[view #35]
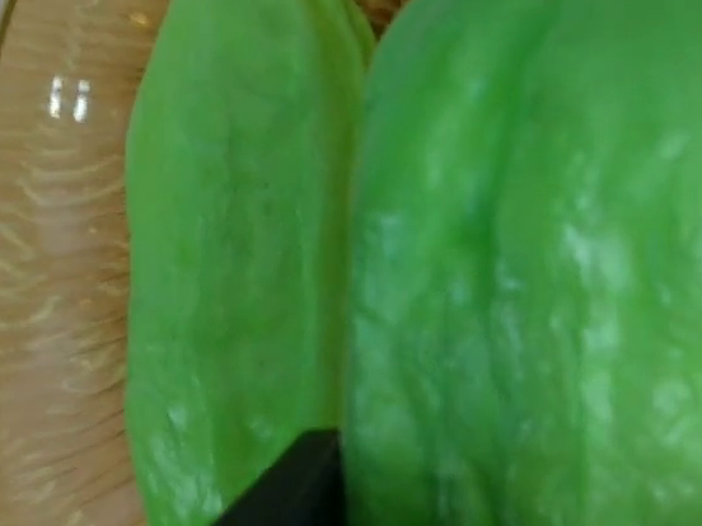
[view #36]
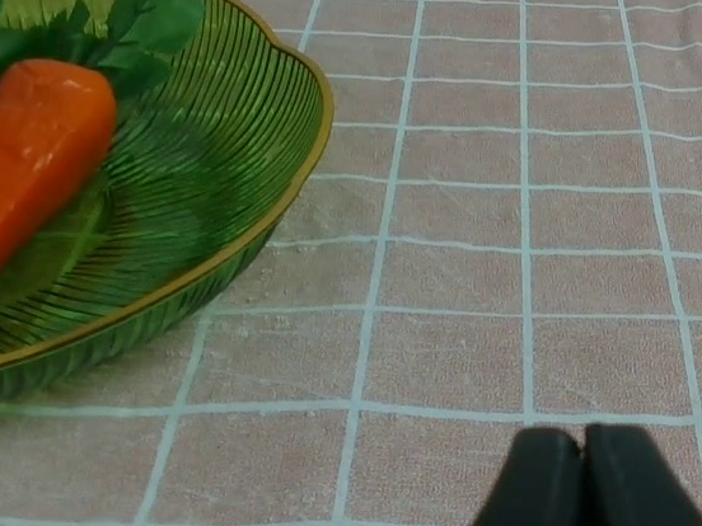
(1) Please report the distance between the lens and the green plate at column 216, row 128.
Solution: 16.7 in
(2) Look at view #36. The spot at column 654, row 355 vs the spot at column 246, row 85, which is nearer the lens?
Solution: the spot at column 654, row 355
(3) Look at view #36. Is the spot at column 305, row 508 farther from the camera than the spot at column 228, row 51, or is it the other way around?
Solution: the spot at column 228, row 51
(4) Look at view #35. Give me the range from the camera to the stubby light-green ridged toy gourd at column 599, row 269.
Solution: 3.1 in
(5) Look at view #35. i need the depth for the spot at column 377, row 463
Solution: 3.6 in
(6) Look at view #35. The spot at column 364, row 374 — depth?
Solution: 3.6 in
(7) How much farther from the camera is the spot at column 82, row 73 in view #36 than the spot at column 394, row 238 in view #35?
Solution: 12.0 in
